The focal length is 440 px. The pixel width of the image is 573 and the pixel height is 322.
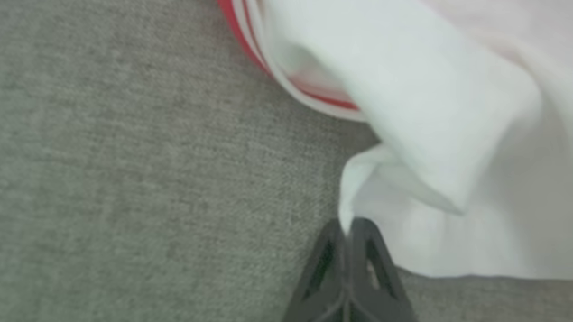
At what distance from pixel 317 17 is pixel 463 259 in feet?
0.210

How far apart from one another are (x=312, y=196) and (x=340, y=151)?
1.5cm

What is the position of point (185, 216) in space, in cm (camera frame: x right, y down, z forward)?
(-2.2, 1.2, 9.8)

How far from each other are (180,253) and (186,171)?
1.9cm

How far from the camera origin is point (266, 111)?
0.112m

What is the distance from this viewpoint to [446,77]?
0.082 meters

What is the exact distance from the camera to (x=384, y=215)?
0.102 metres

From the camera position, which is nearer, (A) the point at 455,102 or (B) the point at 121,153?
(A) the point at 455,102

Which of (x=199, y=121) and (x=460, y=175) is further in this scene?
(x=199, y=121)

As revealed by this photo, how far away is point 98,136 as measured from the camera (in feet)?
0.341

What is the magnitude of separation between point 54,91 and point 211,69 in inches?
1.40

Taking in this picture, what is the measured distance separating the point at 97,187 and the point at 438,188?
0.234 feet

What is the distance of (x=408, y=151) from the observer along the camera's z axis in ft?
0.260

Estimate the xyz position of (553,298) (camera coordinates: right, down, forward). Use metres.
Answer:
(0.069, 0.035, 0.102)

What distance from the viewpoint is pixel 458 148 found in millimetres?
79

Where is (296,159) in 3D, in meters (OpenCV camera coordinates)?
(0.003, 0.000, 0.108)

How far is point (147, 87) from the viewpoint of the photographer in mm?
111

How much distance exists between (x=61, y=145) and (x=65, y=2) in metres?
0.040

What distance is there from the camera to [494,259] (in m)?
0.099

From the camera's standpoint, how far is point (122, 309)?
89 mm

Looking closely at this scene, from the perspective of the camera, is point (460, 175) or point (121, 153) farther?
point (121, 153)
